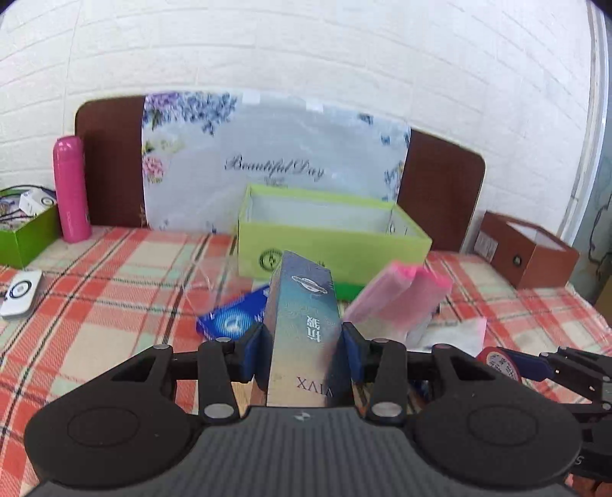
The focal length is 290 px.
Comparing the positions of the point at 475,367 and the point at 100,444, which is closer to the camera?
the point at 100,444

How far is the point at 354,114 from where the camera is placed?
0.443 metres

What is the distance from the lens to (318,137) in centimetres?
45.5

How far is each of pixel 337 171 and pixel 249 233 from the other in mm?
222

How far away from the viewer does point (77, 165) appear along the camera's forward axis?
0.365 meters

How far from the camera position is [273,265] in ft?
1.266

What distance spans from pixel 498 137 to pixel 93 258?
33.47 inches

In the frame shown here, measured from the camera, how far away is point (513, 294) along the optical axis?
460mm

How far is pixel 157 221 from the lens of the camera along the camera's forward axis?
19.45 inches

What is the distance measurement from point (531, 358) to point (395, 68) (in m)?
0.506

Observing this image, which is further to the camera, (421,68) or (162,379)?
(421,68)

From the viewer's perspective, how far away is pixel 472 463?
36mm

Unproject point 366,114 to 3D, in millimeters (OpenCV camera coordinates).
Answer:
(117, -262, 456)

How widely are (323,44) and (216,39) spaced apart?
18.6 centimetres

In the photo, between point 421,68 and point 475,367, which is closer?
point 475,367

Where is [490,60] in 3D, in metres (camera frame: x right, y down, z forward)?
(0.417, -0.438, 0.402)

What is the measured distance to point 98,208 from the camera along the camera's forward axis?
46.1cm
